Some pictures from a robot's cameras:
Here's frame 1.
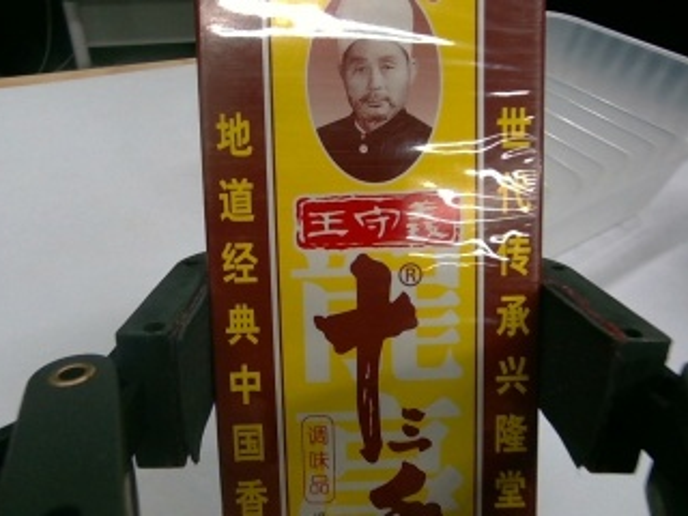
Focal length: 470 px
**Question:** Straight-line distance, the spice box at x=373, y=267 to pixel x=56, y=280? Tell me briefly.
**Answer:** roughly 20.6 centimeters

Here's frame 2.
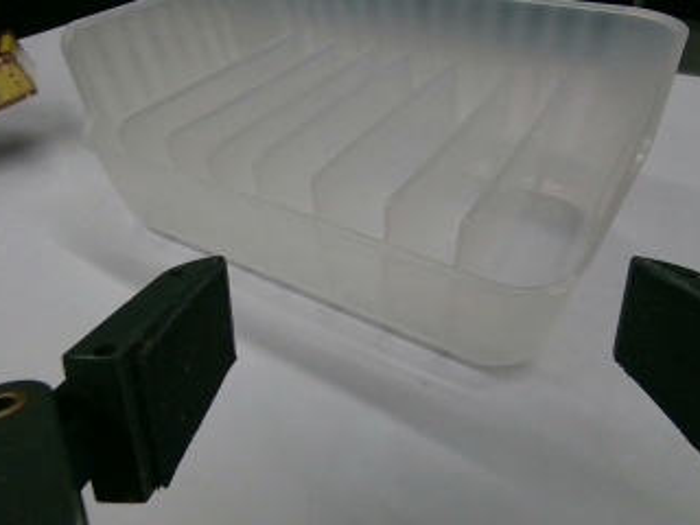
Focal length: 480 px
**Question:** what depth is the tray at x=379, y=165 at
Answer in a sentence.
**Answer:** The depth is 19.8 centimeters.

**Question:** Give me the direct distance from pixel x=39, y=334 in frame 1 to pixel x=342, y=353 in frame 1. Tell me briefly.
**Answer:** roughly 18.2 centimeters

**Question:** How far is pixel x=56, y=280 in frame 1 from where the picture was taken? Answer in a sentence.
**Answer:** I'd estimate 22.1 centimeters.

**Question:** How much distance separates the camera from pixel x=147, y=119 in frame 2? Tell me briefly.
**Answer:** About 21.4 centimeters.

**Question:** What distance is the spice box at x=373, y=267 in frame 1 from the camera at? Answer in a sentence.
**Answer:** I'd estimate 7.5 centimeters.

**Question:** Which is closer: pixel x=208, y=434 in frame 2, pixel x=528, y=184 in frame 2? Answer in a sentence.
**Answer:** It looks like pixel x=208, y=434 in frame 2 is nearer.

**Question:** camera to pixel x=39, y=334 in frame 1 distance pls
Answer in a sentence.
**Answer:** That's 19.8 centimeters.

